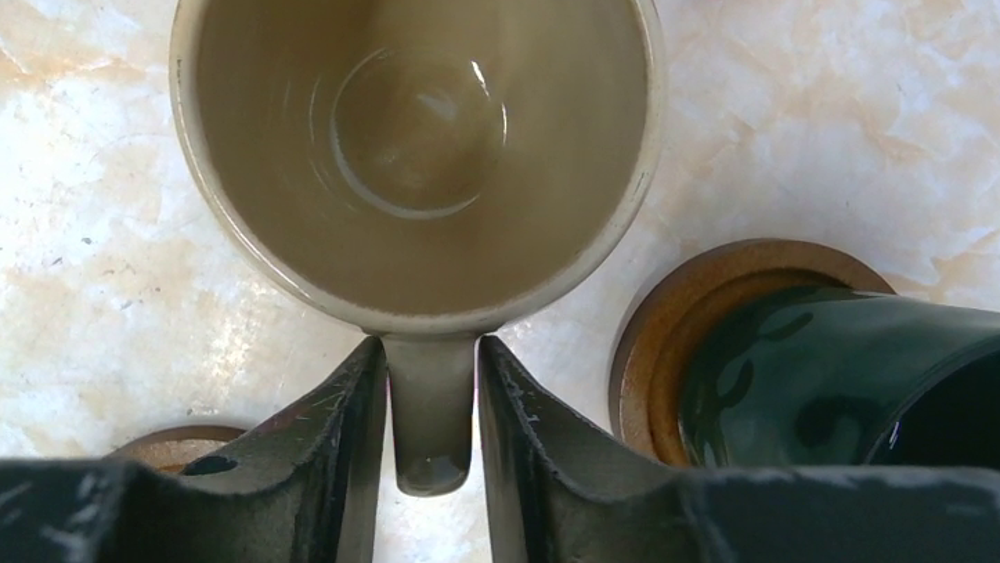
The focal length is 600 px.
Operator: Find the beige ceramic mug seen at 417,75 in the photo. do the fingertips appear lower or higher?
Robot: Lower.
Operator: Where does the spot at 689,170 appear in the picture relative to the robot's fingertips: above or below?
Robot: Above.
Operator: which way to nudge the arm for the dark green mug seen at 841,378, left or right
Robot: Right.
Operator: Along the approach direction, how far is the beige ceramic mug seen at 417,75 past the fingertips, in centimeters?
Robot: Approx. 7.5 cm.
